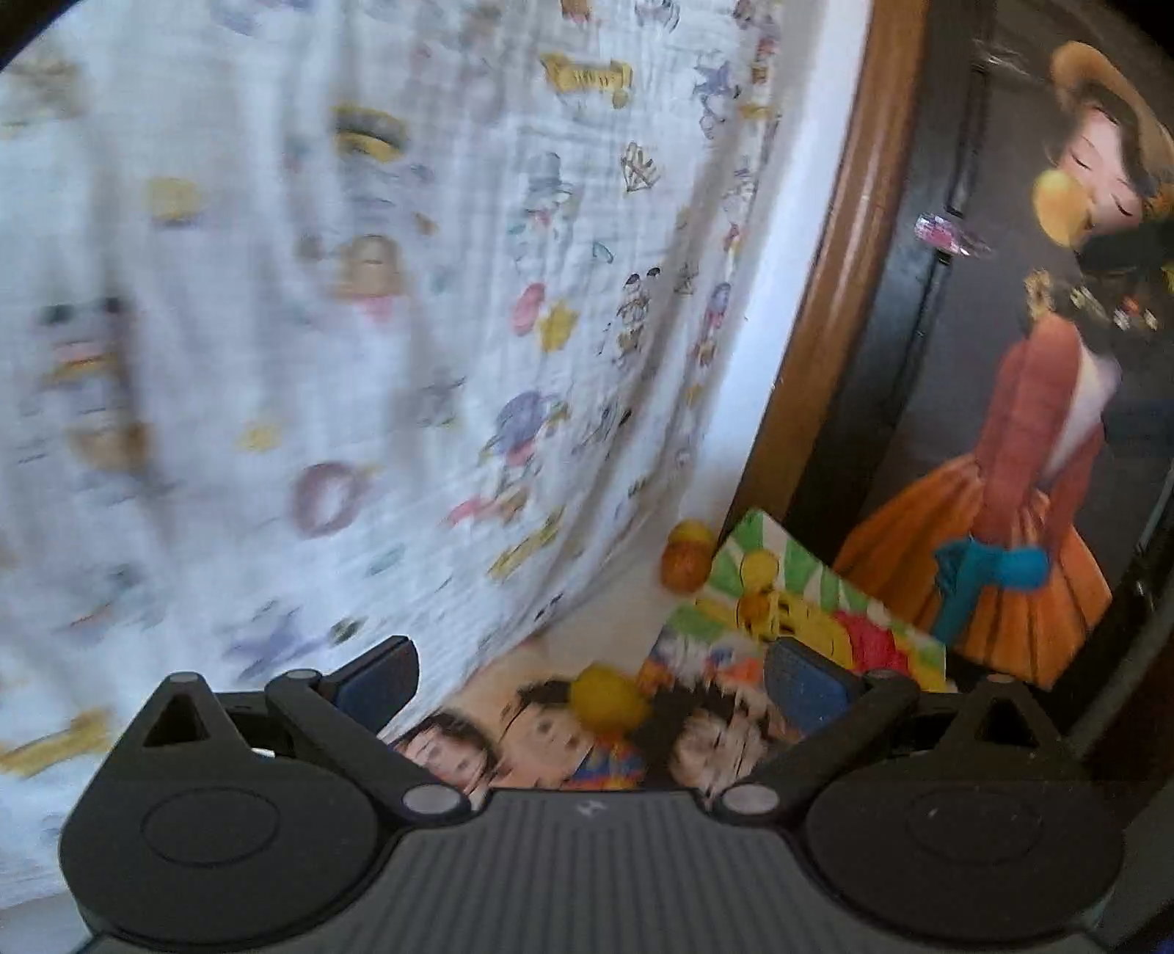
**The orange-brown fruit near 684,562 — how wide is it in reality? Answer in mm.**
64 mm

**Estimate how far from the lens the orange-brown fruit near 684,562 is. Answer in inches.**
25.9 in

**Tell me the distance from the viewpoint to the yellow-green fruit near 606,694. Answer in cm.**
42.7 cm

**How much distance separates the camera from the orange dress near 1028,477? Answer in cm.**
71.9 cm

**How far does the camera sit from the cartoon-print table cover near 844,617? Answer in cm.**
68.2 cm

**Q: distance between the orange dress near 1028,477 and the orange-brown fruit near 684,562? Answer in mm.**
657 mm

